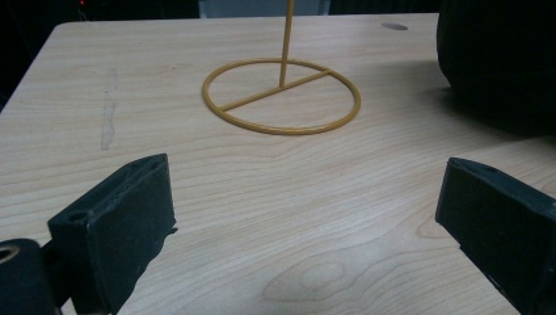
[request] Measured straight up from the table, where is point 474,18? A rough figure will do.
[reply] ~87 mm.
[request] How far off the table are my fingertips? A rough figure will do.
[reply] ~58 mm.
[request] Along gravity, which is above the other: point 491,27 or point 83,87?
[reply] Point 491,27.
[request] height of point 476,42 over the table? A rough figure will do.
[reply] ~70 mm.
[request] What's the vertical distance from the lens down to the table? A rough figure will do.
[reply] ~135 mm.
